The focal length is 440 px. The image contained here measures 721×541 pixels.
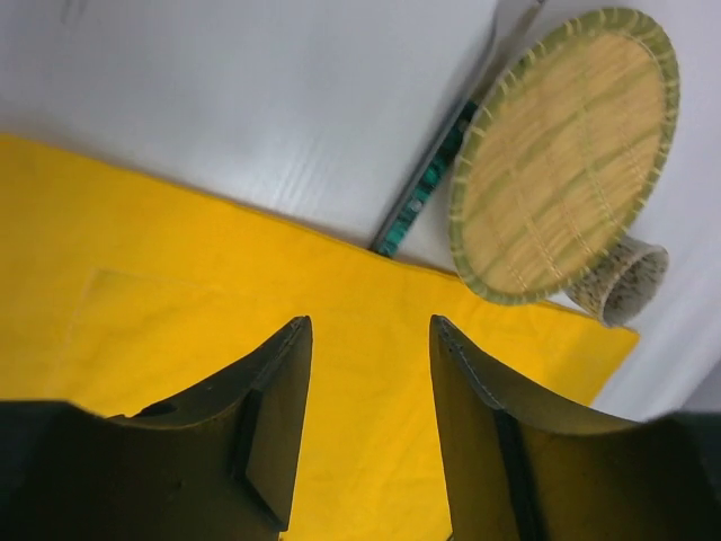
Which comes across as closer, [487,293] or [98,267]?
[98,267]

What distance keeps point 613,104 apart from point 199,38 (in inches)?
9.27

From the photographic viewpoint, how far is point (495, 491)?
7.0cm

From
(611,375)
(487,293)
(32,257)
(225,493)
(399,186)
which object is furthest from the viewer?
(611,375)

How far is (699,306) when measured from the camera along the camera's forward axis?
0.504 meters

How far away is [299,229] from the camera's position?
215 mm

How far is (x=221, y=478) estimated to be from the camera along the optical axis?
6.4 centimetres

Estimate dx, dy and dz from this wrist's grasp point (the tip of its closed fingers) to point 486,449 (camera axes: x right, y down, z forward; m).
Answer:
(0.020, 0.011, -0.074)

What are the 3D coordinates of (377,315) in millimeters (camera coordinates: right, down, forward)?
(7, 27, 269)

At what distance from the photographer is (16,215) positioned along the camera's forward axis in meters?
0.159

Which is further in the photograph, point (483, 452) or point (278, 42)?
point (278, 42)

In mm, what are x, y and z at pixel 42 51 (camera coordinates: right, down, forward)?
(-106, -72, 143)

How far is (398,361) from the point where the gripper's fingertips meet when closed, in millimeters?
158

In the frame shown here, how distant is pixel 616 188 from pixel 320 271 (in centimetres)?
21.8

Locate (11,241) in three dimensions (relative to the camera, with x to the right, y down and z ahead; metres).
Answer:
(-0.133, -0.011, 0.163)

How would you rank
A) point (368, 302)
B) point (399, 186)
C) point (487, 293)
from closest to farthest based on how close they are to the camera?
1. point (399, 186)
2. point (368, 302)
3. point (487, 293)

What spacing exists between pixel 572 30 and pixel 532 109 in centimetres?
4.0

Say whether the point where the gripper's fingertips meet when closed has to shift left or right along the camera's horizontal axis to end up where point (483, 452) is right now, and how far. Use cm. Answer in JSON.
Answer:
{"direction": "right", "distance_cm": 2.0}

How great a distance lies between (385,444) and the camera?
0.342 m

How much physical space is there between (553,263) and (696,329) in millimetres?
369

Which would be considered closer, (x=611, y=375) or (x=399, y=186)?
(x=399, y=186)

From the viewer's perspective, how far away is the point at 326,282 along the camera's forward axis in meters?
0.240

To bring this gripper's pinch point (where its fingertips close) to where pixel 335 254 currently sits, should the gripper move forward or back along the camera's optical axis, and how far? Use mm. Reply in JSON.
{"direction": "forward", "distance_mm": 84}

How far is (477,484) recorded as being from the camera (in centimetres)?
8.2

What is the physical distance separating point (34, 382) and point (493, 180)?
0.814 ft

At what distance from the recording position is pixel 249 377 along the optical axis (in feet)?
0.304

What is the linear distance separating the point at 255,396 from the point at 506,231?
228mm
